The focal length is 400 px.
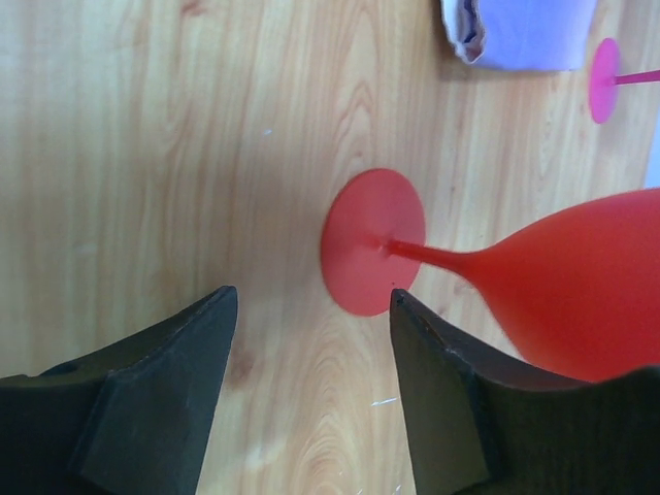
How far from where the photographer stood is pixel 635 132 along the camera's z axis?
467 millimetres

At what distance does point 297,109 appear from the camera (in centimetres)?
16.0

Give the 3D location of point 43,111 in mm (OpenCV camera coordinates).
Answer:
(-77, -36, 108)

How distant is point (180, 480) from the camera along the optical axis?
0.10 meters

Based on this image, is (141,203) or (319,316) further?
(319,316)

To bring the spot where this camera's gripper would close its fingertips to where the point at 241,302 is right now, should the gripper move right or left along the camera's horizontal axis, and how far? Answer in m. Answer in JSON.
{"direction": "left", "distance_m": 0.027}

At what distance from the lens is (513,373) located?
0.236 ft

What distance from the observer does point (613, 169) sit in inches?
17.06

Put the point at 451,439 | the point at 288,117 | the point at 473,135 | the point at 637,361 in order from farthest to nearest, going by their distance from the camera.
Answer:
the point at 473,135 > the point at 288,117 > the point at 637,361 > the point at 451,439

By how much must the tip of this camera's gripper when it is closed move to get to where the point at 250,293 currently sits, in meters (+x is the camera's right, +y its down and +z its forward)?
(-0.024, 0.000, 0.011)

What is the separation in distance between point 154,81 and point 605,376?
0.15 metres

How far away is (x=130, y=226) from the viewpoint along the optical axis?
0.13 m

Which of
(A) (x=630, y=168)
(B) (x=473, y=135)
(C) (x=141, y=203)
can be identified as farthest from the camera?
(A) (x=630, y=168)

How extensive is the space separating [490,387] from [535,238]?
0.276 feet

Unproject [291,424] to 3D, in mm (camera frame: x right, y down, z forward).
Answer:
(-17, 84, 186)

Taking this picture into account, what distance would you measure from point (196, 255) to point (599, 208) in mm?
131

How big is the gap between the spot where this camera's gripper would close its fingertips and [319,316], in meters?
0.04

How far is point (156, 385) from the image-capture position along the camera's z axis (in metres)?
0.08

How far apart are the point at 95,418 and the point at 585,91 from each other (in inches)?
16.57

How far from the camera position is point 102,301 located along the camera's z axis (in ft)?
0.41

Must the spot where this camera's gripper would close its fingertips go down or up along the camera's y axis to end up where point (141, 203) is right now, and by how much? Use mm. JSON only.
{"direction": "up", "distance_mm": 33}

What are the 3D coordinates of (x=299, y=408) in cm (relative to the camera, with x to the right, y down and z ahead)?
(-1.3, 7.7, 18.8)

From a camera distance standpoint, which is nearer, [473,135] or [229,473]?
[229,473]

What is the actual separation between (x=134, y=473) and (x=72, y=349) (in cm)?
6.4

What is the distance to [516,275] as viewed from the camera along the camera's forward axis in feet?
0.42

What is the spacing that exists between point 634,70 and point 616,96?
0.190 ft

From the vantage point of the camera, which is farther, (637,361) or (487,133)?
(487,133)
